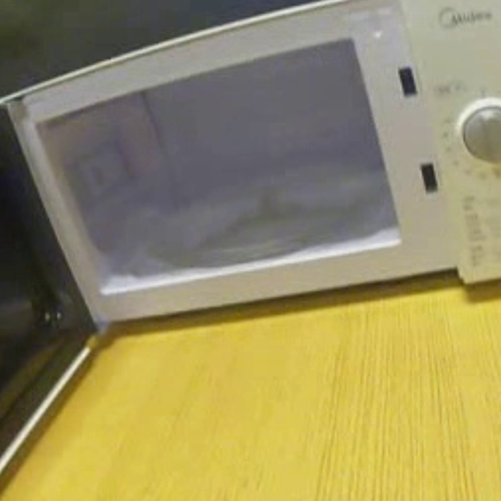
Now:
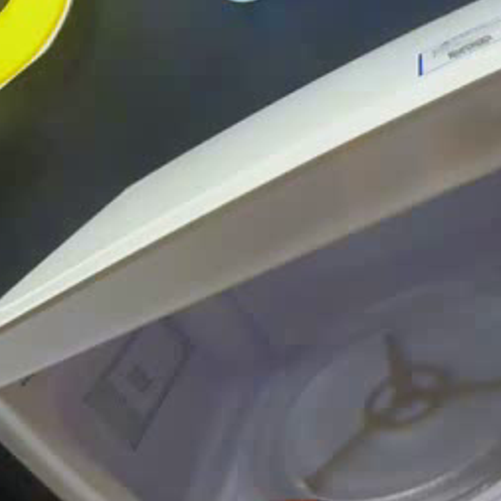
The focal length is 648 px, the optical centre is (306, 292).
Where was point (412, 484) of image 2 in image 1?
[256, 248]
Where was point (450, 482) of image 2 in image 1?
[282, 243]
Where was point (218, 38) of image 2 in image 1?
out of view
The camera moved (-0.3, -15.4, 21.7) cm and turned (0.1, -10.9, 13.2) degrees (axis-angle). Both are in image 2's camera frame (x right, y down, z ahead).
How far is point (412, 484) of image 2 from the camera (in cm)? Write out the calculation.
Match in image 1: (256, 248)
Lens distortion: too large to triangulate
Estimated depth ≈ 31.5 cm
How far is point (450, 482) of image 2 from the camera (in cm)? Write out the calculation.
Match in image 1: (282, 243)
Lens distortion: too large to triangulate
Estimated depth ≈ 30.1 cm
